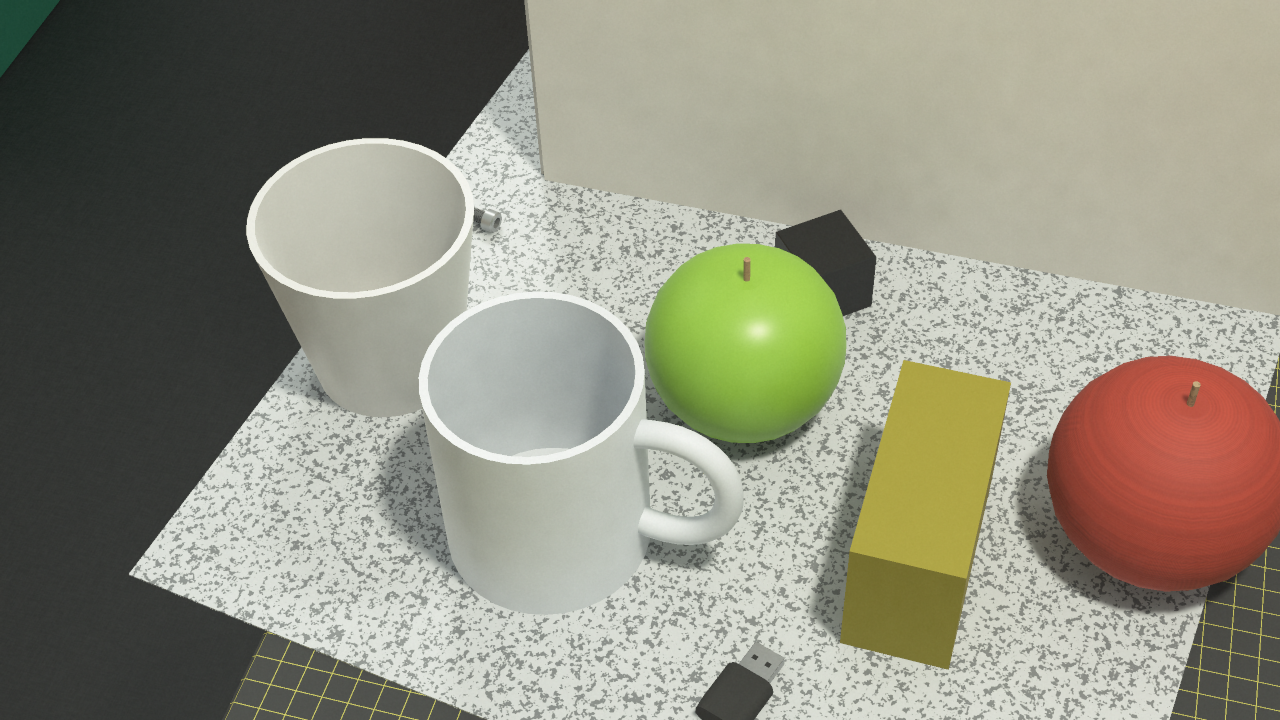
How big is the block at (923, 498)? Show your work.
Real span: about 10.2 cm
Edges: (889, 654), (953, 370)
Span in pixels = sqrt((953 - 889)^2 + (654 - 370)^2) = 291 px
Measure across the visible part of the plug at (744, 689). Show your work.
Real span: about 1.8 cm
Edges: (721, 672), (764, 704)
Span in pixels = sqrt((764 - 721)^2 + (704 - 672)^2) = 54 px
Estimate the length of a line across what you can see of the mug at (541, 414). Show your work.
Real span: about 11.3 cm
Edges: (482, 303), (628, 579)
Span in pixels = sqrt((628 - 482)^2 + (579 - 303)^2) = 312 px
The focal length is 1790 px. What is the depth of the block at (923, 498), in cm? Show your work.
Depth = focal length * real span / span in pixels = 1790 * 10.2 / 291 = 62.7 cm
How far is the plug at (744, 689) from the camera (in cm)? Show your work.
Depth = focal length * real span / span in pixels = 1790 * 1.8 / 54 = 59.7 cm
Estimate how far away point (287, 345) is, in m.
1.735
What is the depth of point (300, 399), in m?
0.706
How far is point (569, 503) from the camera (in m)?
0.590
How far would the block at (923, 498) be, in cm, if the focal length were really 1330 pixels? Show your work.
Depth = focal length * real span / span in pixels = 1330 * 10.2 / 291 = 46.6 cm
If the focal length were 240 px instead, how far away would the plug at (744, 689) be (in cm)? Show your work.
Depth = focal length * real span / span in pixels = 240 * 1.8 / 54 = 8.0 cm
